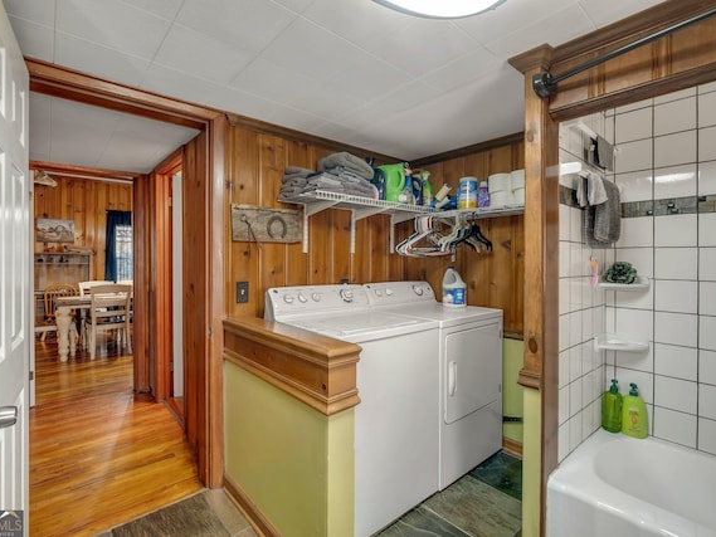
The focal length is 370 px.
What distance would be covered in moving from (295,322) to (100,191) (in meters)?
5.86

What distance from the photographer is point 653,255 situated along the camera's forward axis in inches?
74.1

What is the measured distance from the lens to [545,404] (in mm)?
1452

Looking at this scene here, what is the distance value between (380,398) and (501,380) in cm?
112

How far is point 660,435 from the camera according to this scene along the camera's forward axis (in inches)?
73.9

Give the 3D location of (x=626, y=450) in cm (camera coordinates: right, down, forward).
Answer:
(128, 88, 183)

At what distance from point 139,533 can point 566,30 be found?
2649mm

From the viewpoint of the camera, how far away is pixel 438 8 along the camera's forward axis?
3.39 ft

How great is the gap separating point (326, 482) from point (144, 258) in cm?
272

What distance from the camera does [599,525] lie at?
1.39 metres

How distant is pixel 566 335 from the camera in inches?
64.4

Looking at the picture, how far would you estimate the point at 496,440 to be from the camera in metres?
2.34

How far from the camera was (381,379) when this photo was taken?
1614 mm

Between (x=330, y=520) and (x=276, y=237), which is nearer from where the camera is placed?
(x=330, y=520)

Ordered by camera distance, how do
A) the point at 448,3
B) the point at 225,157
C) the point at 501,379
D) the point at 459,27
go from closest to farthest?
the point at 448,3
the point at 459,27
the point at 225,157
the point at 501,379

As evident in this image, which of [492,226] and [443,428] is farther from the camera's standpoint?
[492,226]

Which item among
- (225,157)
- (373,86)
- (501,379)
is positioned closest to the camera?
(373,86)

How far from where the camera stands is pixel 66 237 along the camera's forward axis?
5.66 metres

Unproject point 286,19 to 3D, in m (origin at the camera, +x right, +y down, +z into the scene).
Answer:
(-0.23, -0.80, 1.19)

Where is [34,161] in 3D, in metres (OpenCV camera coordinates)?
(-2.42, -0.80, 2.70)

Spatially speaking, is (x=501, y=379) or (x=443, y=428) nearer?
(x=443, y=428)

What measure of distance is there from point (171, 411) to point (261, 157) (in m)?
2.18

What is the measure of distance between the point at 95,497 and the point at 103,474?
217 mm
